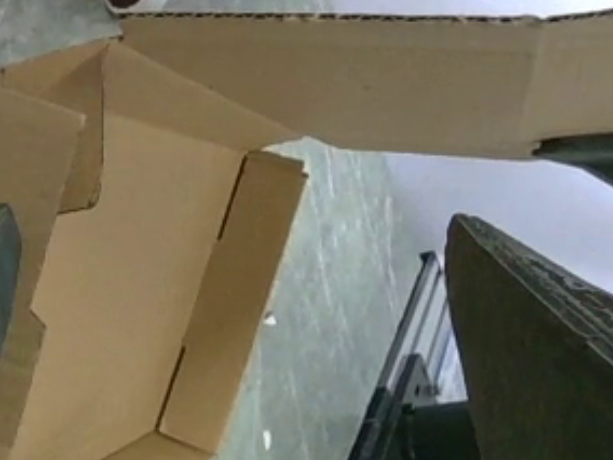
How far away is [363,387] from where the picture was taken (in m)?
0.643

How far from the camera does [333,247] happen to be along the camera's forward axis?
655 mm

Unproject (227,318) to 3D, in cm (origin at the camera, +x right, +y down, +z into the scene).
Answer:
(-3.6, 3.9, 38.3)

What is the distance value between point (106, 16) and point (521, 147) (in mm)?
225

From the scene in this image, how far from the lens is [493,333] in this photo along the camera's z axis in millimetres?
123

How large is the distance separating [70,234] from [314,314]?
12.89 inches

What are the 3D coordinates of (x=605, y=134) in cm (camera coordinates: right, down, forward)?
(10.5, -3.4, 30.4)

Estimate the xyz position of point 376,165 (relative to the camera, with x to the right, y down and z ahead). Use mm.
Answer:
(66, -63, 815)

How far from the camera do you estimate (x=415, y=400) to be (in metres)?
0.715

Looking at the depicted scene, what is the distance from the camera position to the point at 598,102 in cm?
23.9

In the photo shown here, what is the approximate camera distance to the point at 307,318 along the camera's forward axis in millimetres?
577

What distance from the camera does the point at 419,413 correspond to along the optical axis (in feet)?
2.208

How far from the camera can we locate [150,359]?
0.360m

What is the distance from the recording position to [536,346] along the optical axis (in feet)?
0.353

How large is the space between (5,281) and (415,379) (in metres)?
0.622

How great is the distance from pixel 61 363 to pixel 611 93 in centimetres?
19.7
